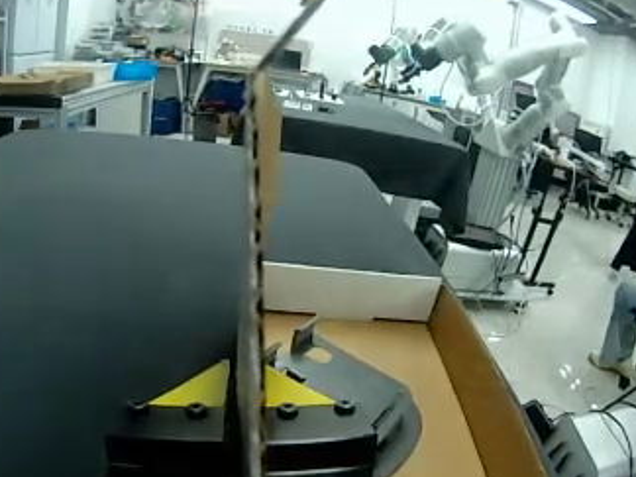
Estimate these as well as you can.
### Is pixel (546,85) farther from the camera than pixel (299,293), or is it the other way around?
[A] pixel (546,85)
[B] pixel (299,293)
A

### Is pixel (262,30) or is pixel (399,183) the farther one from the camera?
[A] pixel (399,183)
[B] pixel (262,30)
B

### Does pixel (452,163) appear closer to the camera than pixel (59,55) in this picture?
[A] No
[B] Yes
B

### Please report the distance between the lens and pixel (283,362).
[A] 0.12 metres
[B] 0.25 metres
B

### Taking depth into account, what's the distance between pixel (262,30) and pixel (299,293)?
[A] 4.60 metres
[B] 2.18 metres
A

